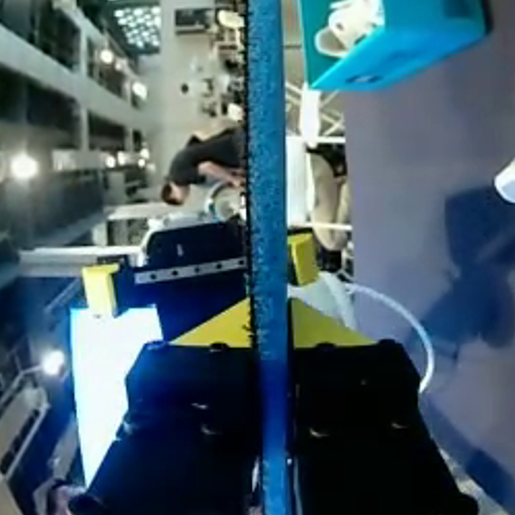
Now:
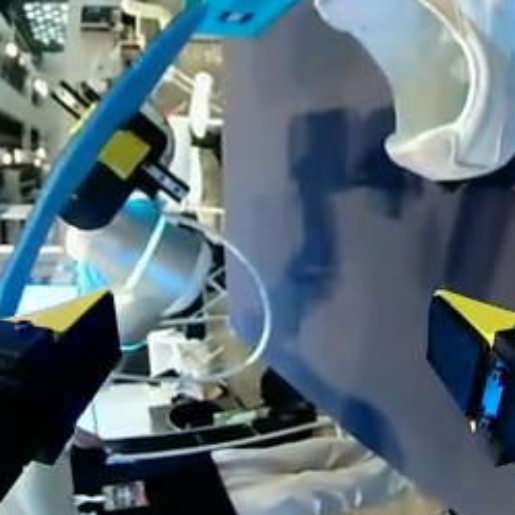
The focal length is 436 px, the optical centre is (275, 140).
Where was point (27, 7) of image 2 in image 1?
[118, 13]
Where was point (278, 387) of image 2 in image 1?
hidden
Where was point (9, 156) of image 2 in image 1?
[112, 159]
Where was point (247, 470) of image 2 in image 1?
hidden
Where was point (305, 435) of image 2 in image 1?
hidden
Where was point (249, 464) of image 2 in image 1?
hidden
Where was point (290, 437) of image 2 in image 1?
hidden
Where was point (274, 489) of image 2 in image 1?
hidden
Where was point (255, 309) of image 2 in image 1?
hidden
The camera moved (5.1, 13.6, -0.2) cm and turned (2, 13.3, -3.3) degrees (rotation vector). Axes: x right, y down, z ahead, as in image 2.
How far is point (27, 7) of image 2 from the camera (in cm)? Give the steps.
Same point in image 1: (118, 13)
Lens distortion: too large to triangulate
Depth by eye ≈ 655.9 cm
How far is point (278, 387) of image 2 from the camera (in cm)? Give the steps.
Same point in image 1: hidden, so can't triangulate
Depth by eye ≈ 236.6 cm
